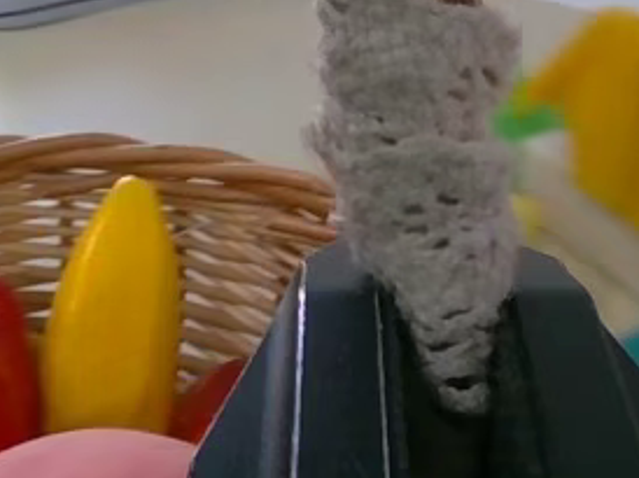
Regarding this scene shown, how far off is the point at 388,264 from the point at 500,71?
17 millimetres

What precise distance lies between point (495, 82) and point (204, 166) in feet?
0.552

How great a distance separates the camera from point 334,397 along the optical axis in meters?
0.063

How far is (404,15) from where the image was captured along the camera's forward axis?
68 millimetres

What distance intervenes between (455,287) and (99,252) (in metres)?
0.168

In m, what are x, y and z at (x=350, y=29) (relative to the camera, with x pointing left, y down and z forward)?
(-0.002, -0.016, 0.069)

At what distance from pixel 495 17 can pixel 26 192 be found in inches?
7.68

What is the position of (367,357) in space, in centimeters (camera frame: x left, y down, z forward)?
(-0.3, 0.8, 6.6)

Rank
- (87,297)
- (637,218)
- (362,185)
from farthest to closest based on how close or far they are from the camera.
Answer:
(637,218) > (87,297) > (362,185)

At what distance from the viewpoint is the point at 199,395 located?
22.2 cm

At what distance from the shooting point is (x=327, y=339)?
68 millimetres

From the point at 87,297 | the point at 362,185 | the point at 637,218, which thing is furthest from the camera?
the point at 637,218

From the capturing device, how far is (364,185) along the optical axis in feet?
0.233

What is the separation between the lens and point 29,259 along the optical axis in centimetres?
24.6

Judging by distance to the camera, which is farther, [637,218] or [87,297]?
[637,218]

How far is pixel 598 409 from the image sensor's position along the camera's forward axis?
64 millimetres

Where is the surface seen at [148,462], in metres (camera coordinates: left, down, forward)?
(0.027, 0.036, 0.147)

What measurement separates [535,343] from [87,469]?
9.7 centimetres

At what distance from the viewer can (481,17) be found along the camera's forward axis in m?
0.068

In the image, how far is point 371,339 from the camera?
0.221 ft

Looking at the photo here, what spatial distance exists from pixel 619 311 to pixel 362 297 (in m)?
0.297

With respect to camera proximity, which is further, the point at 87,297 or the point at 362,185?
the point at 87,297

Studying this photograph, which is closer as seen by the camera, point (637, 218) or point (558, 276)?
point (558, 276)
